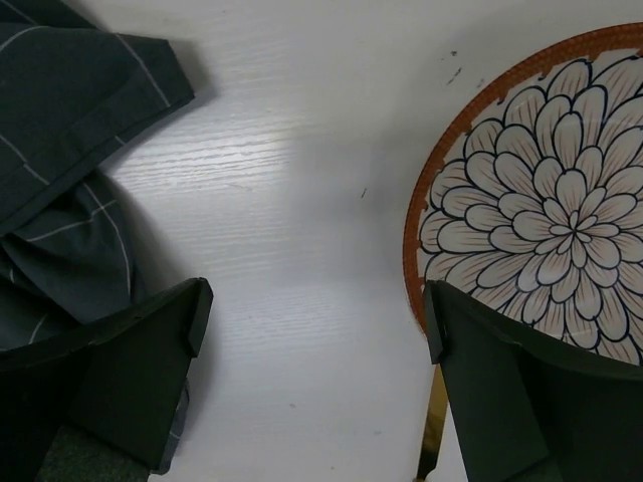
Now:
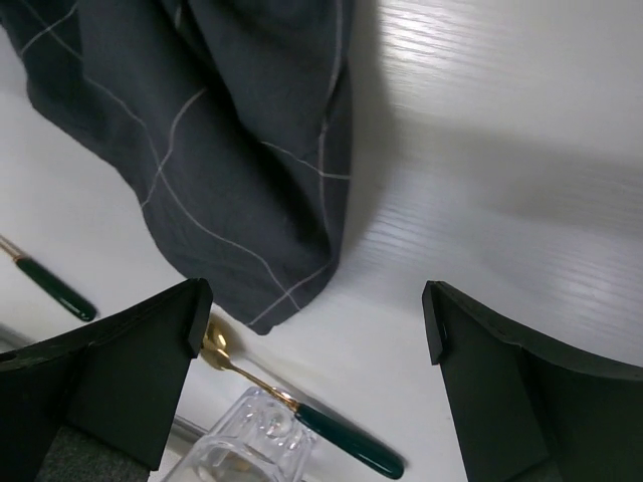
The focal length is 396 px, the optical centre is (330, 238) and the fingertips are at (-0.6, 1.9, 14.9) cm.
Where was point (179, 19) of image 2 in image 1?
[12, 277]
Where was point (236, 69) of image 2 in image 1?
[64, 297]
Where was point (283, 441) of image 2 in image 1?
out of view
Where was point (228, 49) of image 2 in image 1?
[53, 288]
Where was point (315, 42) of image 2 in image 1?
[112, 261]
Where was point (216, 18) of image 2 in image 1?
[40, 272]
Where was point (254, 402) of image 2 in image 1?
out of view
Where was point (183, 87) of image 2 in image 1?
[28, 322]
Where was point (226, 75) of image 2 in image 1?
[58, 302]
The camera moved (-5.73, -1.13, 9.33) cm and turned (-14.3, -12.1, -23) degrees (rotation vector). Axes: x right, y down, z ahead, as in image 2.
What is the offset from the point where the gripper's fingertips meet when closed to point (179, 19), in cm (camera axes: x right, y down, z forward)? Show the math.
In image 1: (12, 277)
Lens distortion: small
With the camera's turn undone = (12, 277) rotated by (14.3, 12.1, 23) degrees = (147, 80)
Shift in y = 80 - 19 = 61 px
Pixels from centre = 80 - 238 = -158 px
Depth = (focal length * move down - pixels from centre * move ahead) / shift = (396 * (-1.13) - (-158) * 9.33) / 61 = (-447.48 - (-1474.14)) / 61 = 1026.66 / 61 = 16.8 cm
Right of the camera ~ -6.5 cm
Down from the camera ~ -9.5 cm
Offset = (right, down, depth) - fingertips = (-6.5, -9.5, 16.8) - (-0.6, 1.9, 14.9) = (-5.9, -11.4, 1.9) cm
Would closing now pinch that exact spot? no
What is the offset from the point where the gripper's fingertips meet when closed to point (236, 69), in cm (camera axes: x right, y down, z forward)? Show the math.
In image 1: (64, 297)
Lens distortion: too large to triangulate
Estimated depth ~ 15.7 cm
Right of the camera = (x - centre x) * depth / focal length = (236 - 330) * 15.7 / 396 = -3.7 cm
Down from the camera = (y - centre y) * depth / focal length = (69 - 238) * 15.7 / 396 = -6.7 cm
Offset = (right, down, depth) - fingertips = (-3.7, -6.7, 15.7) - (-0.6, 1.9, 14.9) = (-3.1, -8.6, 0.8) cm
Would closing now pinch that exact spot? no
